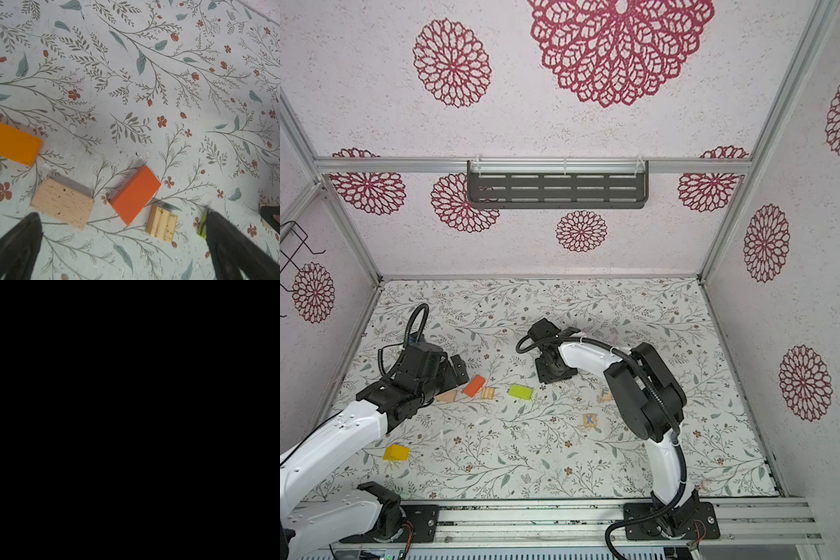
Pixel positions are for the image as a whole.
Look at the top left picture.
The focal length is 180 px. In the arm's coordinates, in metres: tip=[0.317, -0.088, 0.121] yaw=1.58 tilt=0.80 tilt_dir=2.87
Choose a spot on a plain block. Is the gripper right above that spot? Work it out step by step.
Plain block: at (62, 202)
Spot straight below the gripper: (96, 199)
Gap right in the image ≈ -0.035 m
Gap up in the image ≈ -0.001 m
Image right, in the arm's axes = (cos(yaw), sin(yaw)) = (cos(1.58), sin(1.58)) = (-0.009, 1.000)
Image up, in the arm's axes = (-sin(yaw), cos(yaw)) = (-1.000, -0.009)
Move = gap right × image right + gap up × image up = -0.035 × (-0.009, 1.000) + (-0.001) × (-1.000, -0.009) = (0.001, -0.035) m
Goal = tip + move = (0.317, -0.088) + (0.001, -0.035) = (0.318, -0.123) m
Length of the move = √(0.001² + (-0.035)²) = 0.035 m
Lined up (within 0.02 m)? 0.035 ≥ 0.02, so no
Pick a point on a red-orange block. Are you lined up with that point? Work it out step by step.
Red-orange block: at (135, 195)
Spot straight below the gripper: (96, 199)
Gap right in the image ≈ 0.044 m
Gap up in the image ≈ 0.005 m
Image right, in the arm's axes = (cos(yaw), sin(yaw)) = (cos(1.58), sin(1.58)) = (-0.009, 1.000)
Image up, in the arm's axes = (-sin(yaw), cos(yaw)) = (-1.000, -0.009)
Move = gap right × image right + gap up × image up = 0.044 × (-0.009, 1.000) + 0.005 × (-1.000, -0.009) = (-0.005, 0.044) m
Goal = tip + move = (0.317, -0.088) + (-0.005, 0.044) = (0.312, -0.044) m
Length of the move = √((-0.005)² + 0.044²) = 0.044 m
Lined up (within 0.02 m)? 0.044 ≥ 0.02, so no
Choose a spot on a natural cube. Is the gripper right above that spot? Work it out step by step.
Natural cube: at (161, 223)
Spot straight below the gripper: (96, 199)
Gap right in the image ≈ 0.076 m
Gap up in the image ≈ -0.026 m
Image right, in the arm's axes = (cos(yaw), sin(yaw)) = (cos(1.58), sin(1.58)) = (-0.009, 1.000)
Image up, in the arm's axes = (-sin(yaw), cos(yaw)) = (-1.000, -0.009)
Move = gap right × image right + gap up × image up = 0.076 × (-0.009, 1.000) + (-0.026) × (-1.000, -0.009) = (0.025, 0.076) m
Goal = tip + move = (0.317, -0.088) + (0.025, 0.076) = (0.342, -0.012) m
Length of the move = √(0.025² + 0.076²) = 0.080 m
Lined up (within 0.02 m)? 0.080 ≥ 0.02, so no
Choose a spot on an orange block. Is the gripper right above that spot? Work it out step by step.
Orange block: at (7, 142)
Spot straight below the gripper: (96, 199)
Gap right in the image ≈ -0.094 m
Gap up in the image ≈ 0.056 m
Image right, in the arm's axes = (cos(yaw), sin(yaw)) = (cos(1.58), sin(1.58)) = (-0.009, 1.000)
Image up, in the arm's axes = (-sin(yaw), cos(yaw)) = (-1.000, -0.009)
Move = gap right × image right + gap up × image up = -0.094 × (-0.009, 1.000) + 0.056 × (-1.000, -0.009) = (-0.055, -0.095) m
Goal = tip + move = (0.317, -0.088) + (-0.055, -0.095) = (0.262, -0.183) m
Length of the move = √((-0.055)² + (-0.095)²) = 0.110 m
Lined up (within 0.02 m)? 0.110 ≥ 0.02, so no
